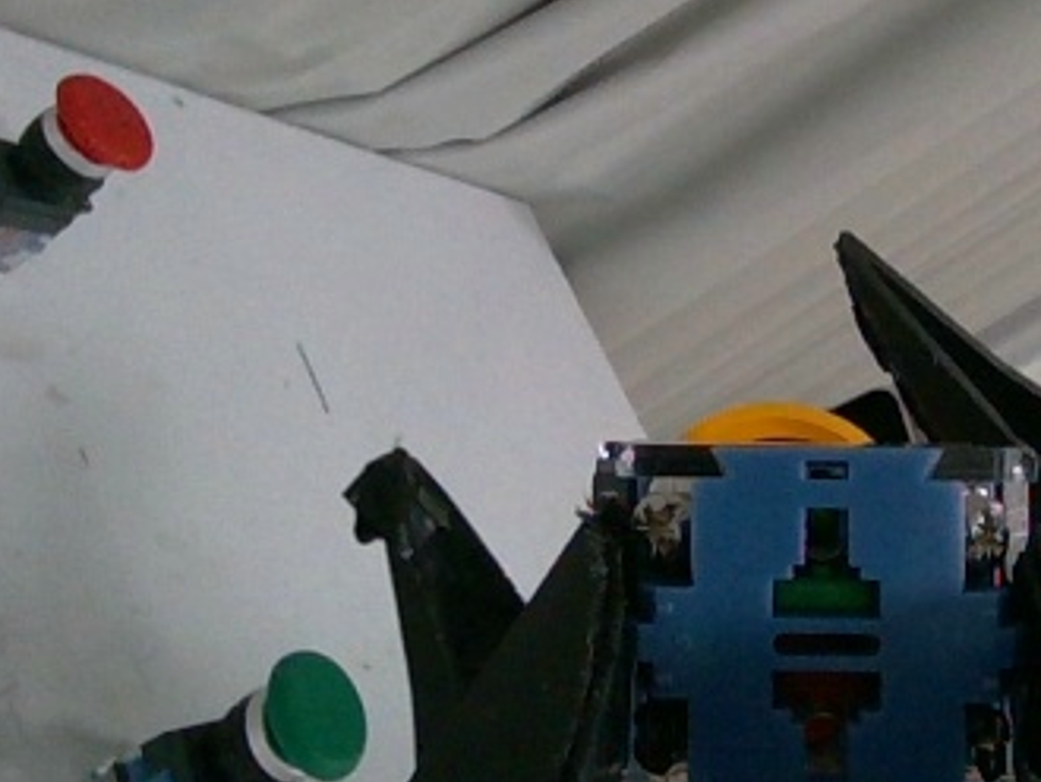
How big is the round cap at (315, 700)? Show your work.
Actual size ≈ 3.4 cm
Endpoints: (315, 654), (315, 777)
Apparent size = 777 - 654 = 123 px
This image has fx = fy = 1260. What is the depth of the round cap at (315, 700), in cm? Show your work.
Depth = focal length · actual size / apparent size = 1260 · 3.4 / 123 = 34.8 cm
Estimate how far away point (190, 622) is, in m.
0.44
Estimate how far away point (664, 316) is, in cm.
105.2
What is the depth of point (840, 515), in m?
0.09
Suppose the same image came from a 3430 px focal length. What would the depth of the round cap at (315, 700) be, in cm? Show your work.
Depth = focal length · actual size / apparent size = 3430 · 3.4 / 123 = 94.8 cm
